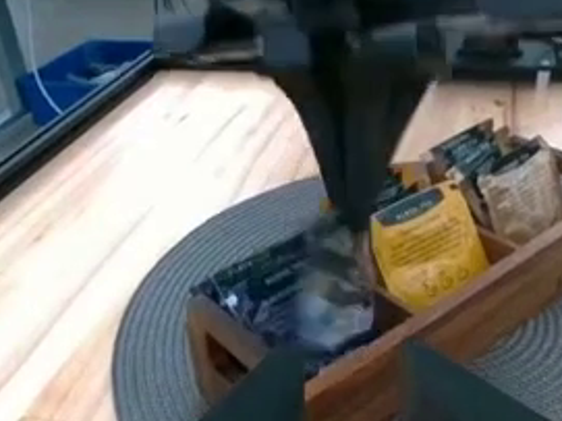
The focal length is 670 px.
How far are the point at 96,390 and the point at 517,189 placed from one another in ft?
0.826

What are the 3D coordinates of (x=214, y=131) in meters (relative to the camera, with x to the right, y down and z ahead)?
(-0.061, -0.071, 0.624)

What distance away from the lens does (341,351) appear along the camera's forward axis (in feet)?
0.960

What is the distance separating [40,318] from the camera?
0.405 metres

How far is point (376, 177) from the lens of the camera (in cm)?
28.7

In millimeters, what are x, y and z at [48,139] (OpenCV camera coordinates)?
(-205, -61, 601)

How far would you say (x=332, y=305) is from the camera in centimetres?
29.9

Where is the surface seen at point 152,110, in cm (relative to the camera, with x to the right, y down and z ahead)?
(-12.8, -9.8, 68.1)

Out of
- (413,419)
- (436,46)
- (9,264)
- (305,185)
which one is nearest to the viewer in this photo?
(413,419)

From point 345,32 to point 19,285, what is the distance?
0.281 meters

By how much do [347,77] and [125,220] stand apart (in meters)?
0.277

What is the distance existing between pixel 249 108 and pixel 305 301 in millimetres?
398

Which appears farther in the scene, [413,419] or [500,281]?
[500,281]

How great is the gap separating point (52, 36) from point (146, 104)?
3.036 m

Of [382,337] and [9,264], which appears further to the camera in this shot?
[9,264]

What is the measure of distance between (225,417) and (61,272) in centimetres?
39.6

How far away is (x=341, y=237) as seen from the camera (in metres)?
0.310

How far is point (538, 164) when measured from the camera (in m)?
0.380

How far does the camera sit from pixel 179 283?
0.420m

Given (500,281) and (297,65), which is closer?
(297,65)

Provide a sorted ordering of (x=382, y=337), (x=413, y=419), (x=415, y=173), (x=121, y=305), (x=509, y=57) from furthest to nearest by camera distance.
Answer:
(x=509, y=57), (x=121, y=305), (x=415, y=173), (x=382, y=337), (x=413, y=419)

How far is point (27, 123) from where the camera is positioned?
2.901 m

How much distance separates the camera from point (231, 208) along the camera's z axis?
49.6 centimetres
